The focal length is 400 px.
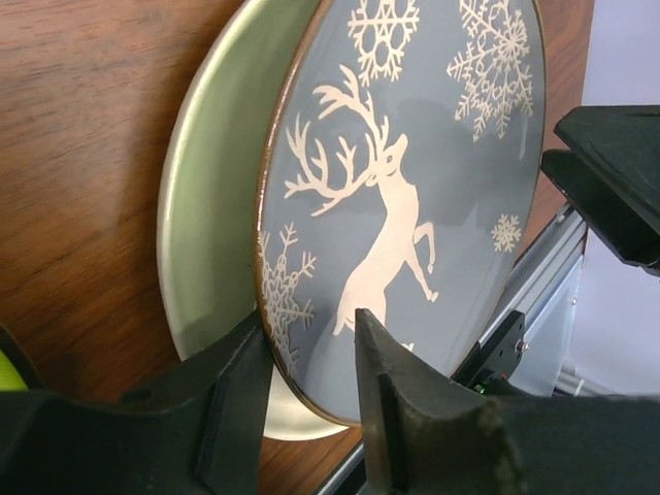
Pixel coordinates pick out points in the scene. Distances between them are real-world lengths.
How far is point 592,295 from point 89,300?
0.594m

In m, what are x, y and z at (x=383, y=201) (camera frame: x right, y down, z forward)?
(0.019, -0.020, 0.166)

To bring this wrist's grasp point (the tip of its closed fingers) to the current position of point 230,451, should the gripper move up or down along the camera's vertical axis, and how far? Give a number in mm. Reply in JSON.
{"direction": "down", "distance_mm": 18}

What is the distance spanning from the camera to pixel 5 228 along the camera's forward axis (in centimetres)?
9.4

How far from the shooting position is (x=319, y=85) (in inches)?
4.58

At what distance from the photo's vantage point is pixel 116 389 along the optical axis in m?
0.124

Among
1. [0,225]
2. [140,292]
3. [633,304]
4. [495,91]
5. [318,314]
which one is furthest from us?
[633,304]

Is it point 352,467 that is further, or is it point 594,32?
point 594,32

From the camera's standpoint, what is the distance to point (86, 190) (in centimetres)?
10.4

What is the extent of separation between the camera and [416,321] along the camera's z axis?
0.681 ft

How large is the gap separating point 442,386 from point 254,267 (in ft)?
0.183

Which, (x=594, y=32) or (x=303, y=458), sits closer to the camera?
(x=303, y=458)

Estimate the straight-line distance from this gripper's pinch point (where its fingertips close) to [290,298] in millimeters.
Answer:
24

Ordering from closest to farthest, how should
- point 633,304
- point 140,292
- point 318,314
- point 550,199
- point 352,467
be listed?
point 140,292 < point 318,314 < point 352,467 < point 550,199 < point 633,304

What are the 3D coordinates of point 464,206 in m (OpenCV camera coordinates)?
(0.070, -0.024, 0.219)

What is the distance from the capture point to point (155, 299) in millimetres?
125

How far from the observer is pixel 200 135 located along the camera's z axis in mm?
108

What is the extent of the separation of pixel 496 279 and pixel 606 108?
0.121m

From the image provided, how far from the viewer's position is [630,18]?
1.199 ft

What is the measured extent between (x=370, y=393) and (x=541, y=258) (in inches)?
15.08

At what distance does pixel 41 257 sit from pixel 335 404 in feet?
0.357

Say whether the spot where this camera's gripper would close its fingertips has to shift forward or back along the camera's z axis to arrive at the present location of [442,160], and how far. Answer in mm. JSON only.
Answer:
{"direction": "forward", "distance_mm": 44}

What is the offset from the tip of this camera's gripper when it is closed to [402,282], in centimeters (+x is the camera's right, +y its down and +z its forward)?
(4.0, -0.9, 4.6)

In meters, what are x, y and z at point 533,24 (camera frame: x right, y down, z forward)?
(0.096, -0.111, 0.194)

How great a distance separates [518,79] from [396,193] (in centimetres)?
10.1

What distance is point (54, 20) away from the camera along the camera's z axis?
0.091 meters
